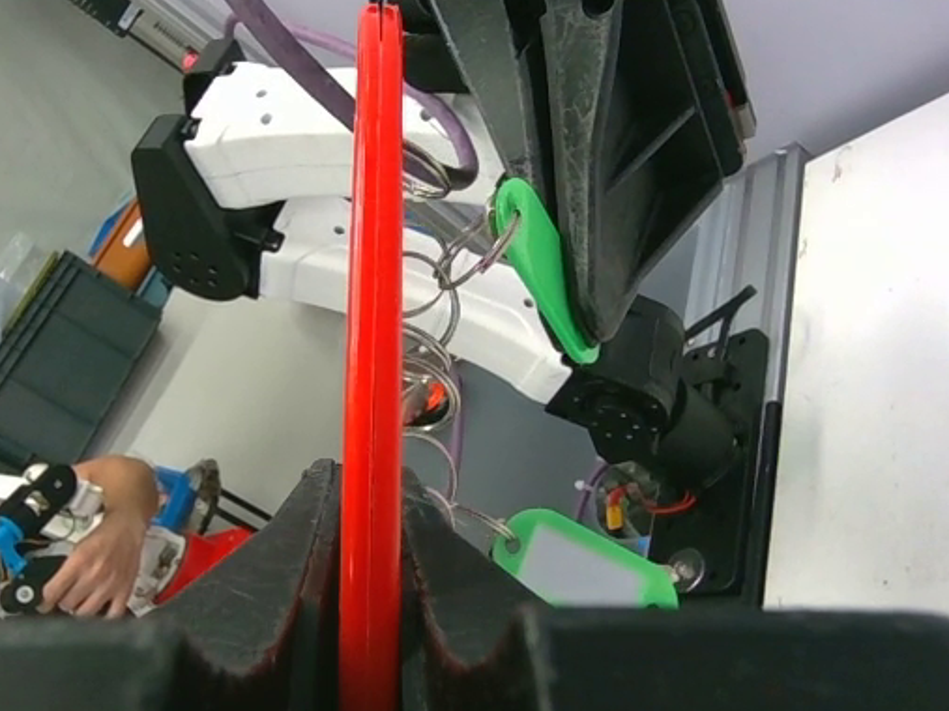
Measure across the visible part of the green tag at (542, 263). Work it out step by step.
Physical span ≈ 4.8 cm
Endpoints: (500, 186), (596, 359)
Span in pixels = sqrt((596 - 500)^2 + (359 - 186)^2) = 198 px
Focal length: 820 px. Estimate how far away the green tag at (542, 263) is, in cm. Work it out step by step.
Distance = focal length * physical span / span in pixels = 820 * 4.8 / 198 = 19.9 cm
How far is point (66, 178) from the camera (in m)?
2.743
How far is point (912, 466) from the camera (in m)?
0.438
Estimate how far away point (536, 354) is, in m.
0.479
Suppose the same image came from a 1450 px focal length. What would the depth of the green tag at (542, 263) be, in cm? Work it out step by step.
Distance = focal length * physical span / span in pixels = 1450 * 4.8 / 198 = 35.2 cm
